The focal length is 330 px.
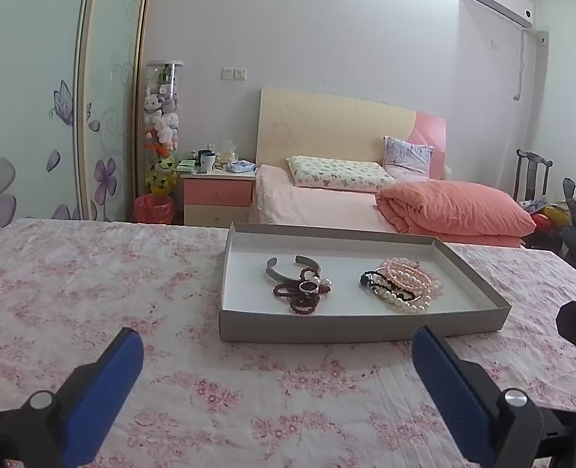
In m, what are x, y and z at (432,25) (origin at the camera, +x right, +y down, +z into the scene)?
(1.178, -1.688, 2.062)

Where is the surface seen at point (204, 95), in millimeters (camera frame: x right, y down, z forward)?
(-577, -972, 2097)

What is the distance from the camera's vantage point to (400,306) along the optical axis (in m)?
0.355

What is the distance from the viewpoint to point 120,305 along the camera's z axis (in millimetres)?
303

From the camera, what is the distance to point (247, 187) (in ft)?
6.656

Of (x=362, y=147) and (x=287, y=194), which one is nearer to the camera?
(x=287, y=194)

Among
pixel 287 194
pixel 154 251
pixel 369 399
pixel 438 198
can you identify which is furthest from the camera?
pixel 287 194

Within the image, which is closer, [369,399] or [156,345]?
[369,399]

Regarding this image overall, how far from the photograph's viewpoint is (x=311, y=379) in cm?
24.9

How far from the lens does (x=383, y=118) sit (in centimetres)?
225.9

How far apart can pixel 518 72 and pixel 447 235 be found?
2419 mm

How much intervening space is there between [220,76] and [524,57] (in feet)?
9.418

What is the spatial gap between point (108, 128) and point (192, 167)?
59.1 cm

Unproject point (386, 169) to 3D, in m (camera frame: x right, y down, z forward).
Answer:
(0.706, -0.465, 2.237)

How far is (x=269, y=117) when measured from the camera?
215.3 centimetres

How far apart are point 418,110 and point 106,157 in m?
2.262

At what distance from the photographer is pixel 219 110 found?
7.070 feet

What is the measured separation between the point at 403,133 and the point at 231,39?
1436mm

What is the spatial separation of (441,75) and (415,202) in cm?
164.6

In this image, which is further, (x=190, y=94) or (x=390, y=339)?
(x=190, y=94)

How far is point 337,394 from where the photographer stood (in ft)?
0.776

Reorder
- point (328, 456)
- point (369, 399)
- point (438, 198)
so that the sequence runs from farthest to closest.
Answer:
point (438, 198), point (369, 399), point (328, 456)

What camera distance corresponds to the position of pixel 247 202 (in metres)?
2.067
